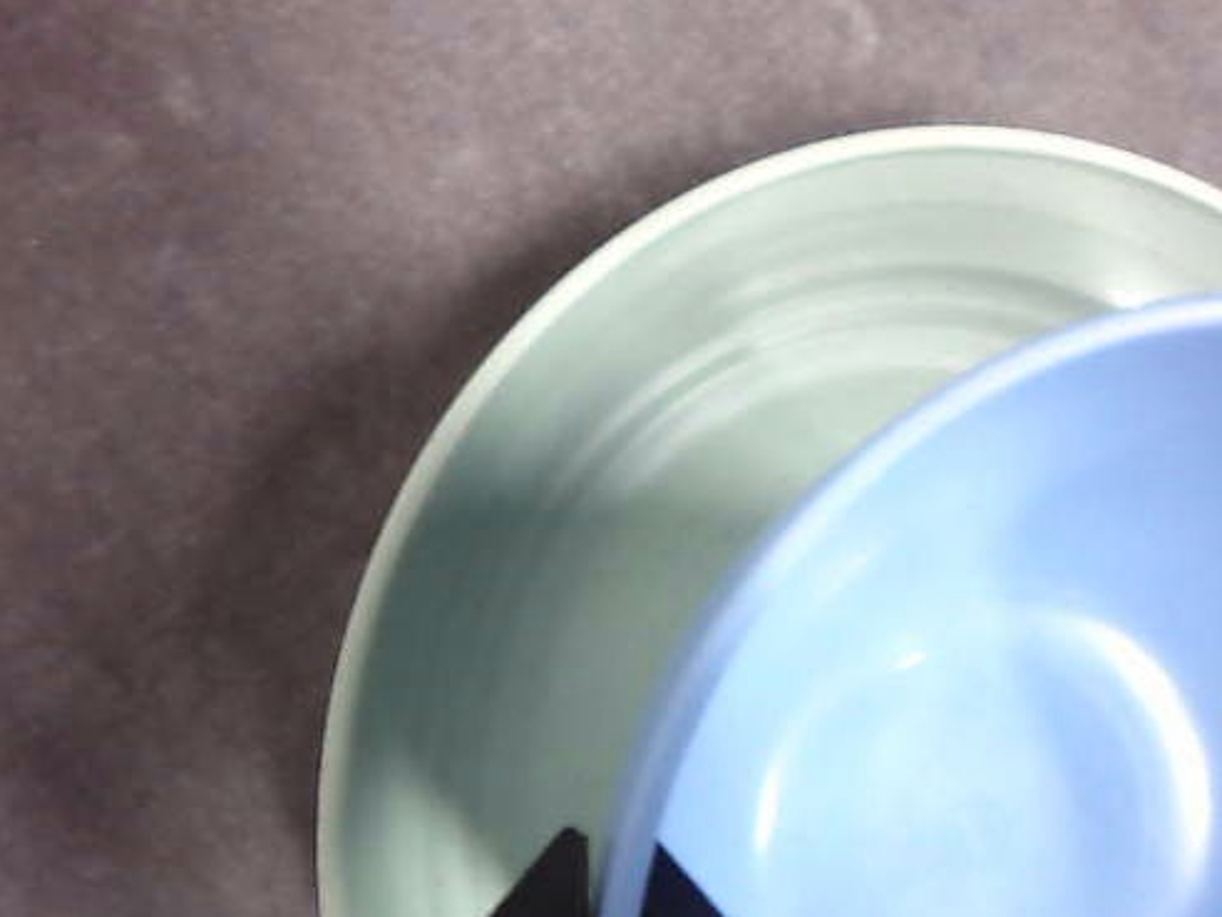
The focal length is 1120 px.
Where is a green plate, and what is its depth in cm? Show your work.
Position in the image: (796, 301)
Endpoints: (324, 761), (1139, 159)
Size in the image = sqrt((1139 - 324)^2 + (761 - 159)^2) = 1013 px
Physical size ≈ 14.5 cm
Depth = focal length * physical size / size in the image = 1120 * 14.5 / 1013 = 16.0 cm
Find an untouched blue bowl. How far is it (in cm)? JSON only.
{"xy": [1017, 744], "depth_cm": 16.3}
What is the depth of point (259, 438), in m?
0.17
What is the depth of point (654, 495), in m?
0.17
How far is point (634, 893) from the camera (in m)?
0.10
